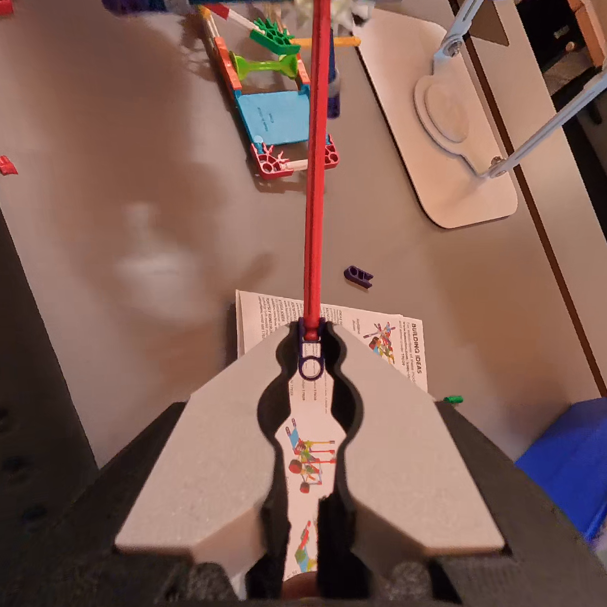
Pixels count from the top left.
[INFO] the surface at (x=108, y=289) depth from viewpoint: 21.7 cm.
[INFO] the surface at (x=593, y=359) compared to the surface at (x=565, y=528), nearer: The surface at (x=565, y=528).
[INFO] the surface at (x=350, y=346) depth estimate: 11.5 cm.
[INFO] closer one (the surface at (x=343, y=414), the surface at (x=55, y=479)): The surface at (x=343, y=414).
